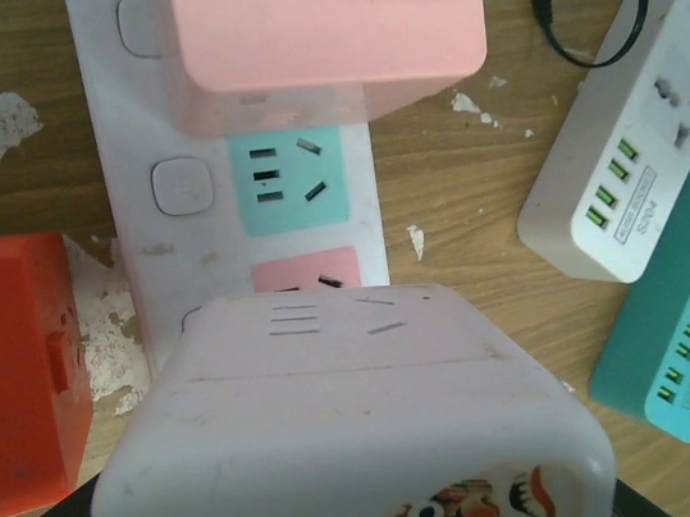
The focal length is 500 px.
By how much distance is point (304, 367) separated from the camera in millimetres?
62

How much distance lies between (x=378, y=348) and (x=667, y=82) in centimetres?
20.9

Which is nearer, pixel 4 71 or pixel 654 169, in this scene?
pixel 4 71

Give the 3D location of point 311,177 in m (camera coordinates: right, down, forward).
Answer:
(-0.010, -0.024, 0.152)

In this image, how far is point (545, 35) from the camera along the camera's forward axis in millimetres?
217

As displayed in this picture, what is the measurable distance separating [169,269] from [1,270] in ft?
0.14

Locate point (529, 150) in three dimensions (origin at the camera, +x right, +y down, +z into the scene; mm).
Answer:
(81, -47, 220)

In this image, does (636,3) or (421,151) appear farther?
(636,3)

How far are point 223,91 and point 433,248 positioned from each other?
0.14 metres

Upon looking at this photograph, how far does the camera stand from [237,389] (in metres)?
0.06

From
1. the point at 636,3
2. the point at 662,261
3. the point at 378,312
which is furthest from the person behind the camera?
the point at 662,261

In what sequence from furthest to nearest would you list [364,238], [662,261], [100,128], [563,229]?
[662,261]
[563,229]
[364,238]
[100,128]

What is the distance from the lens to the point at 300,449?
0.156ft

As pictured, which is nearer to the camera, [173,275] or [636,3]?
[173,275]

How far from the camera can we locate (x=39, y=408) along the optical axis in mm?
102

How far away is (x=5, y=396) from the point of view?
0.325ft

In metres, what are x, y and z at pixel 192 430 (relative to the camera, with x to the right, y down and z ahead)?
(-0.015, 0.017, 0.050)

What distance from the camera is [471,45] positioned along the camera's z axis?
99mm

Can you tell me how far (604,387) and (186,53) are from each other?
236 mm

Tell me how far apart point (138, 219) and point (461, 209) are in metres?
0.13

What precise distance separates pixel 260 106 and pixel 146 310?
0.222 feet

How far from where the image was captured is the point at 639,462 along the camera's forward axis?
0.864 feet

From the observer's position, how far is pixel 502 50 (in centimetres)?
21.1
